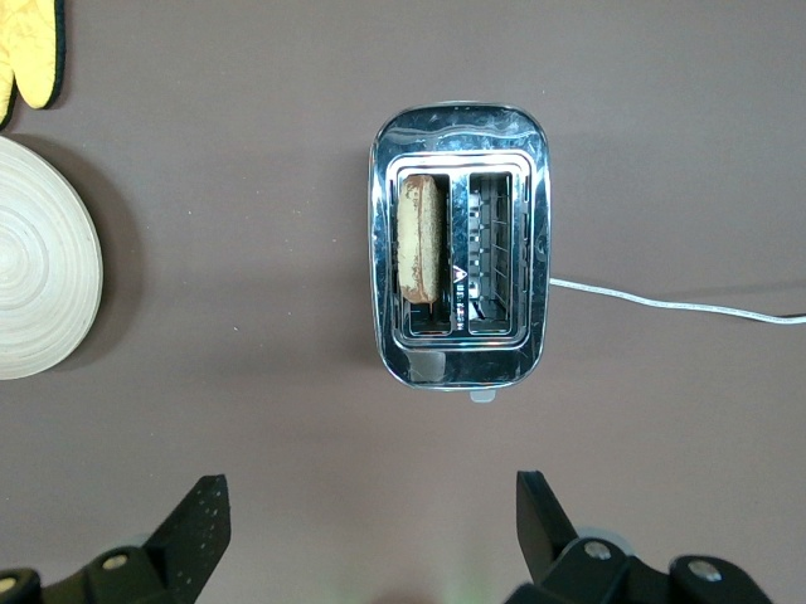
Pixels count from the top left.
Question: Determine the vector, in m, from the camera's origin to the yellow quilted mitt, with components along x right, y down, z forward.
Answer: [-0.429, -0.321, 0.556]

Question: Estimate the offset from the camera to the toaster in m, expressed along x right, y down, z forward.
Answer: [0.046, -0.094, 0.409]

